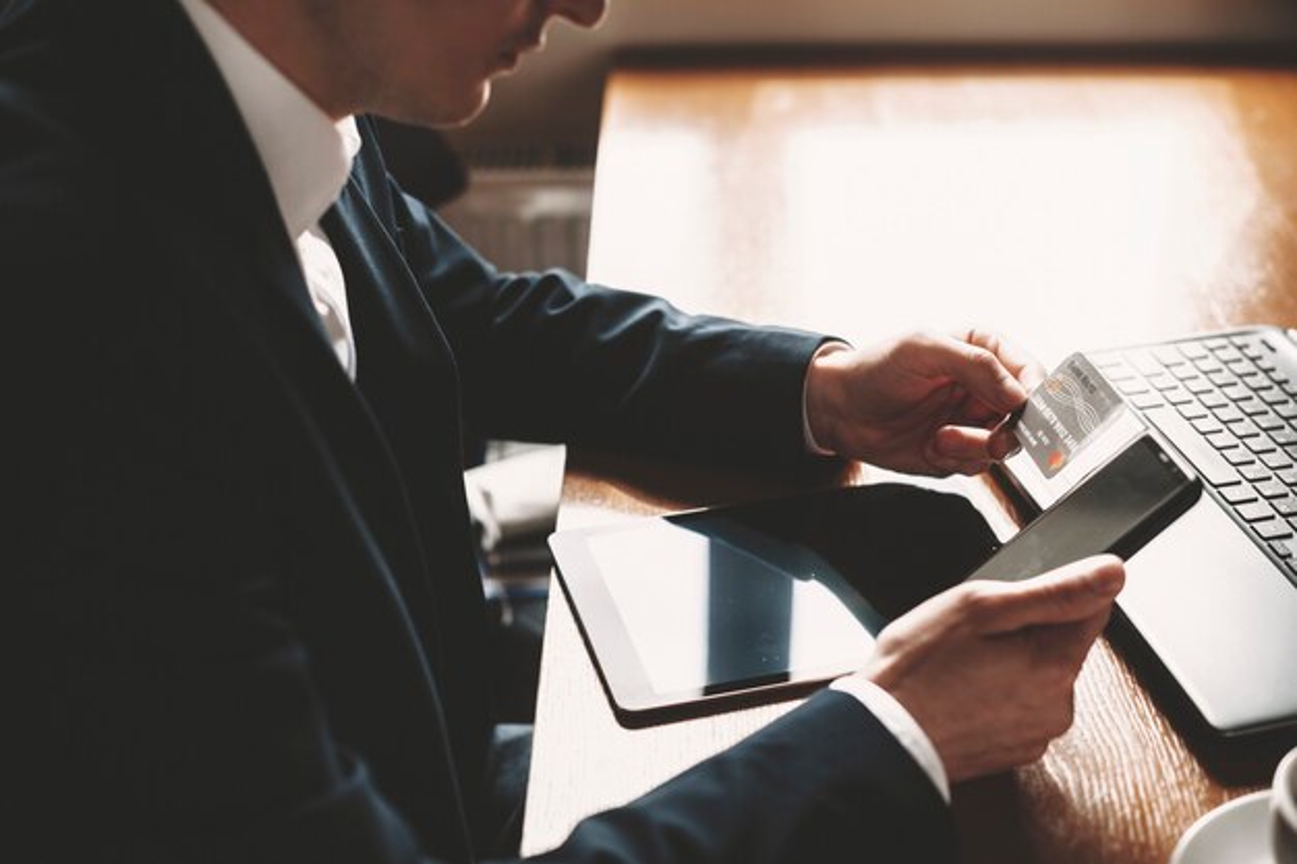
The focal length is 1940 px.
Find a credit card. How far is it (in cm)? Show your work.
Position in the image: (1065, 415)
Opposite edges: (1032, 461), (1097, 369)
Apparent size = sqrt((1097 - 1032)^2 + (461 - 369)^2) = 113 px
Physical size ≈ 6.2 cm
Depth = focal length * physical size / apparent size = 1940 * 6.2 / 113 = 106.4 cm
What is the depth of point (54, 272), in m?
0.841
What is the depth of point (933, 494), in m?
1.116
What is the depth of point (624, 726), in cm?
96.6
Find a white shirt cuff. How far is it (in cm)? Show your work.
Position in the image: (898, 728)
Opposite edges: (850, 676), (949, 800)
Apparent size = sqrt((949 - 850)^2 + (800 - 676)^2) = 159 px
Physical size ≈ 7.6 cm
Depth = focal length * physical size / apparent size = 1940 * 7.6 / 159 = 92.7 cm
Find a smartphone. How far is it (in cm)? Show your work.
Position in the image: (1101, 514)
Opposite edges: (970, 579), (1188, 467)
Apparent size = sqrt((1188 - 970)^2 + (579 - 467)^2) = 245 px
Physical size ≈ 12.3 cm
Depth = focal length * physical size / apparent size = 1940 * 12.3 / 245 = 97.4 cm
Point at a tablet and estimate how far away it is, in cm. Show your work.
Position in the image: (757, 593)
Opposite edges: (583, 635), (993, 535)
Apparent size = sqrt((993 - 583)^2 + (635 - 535)^2) = 422 px
Physical size ≈ 22.7 cm
Depth = focal length * physical size / apparent size = 1940 * 22.7 / 422 = 104.4 cm
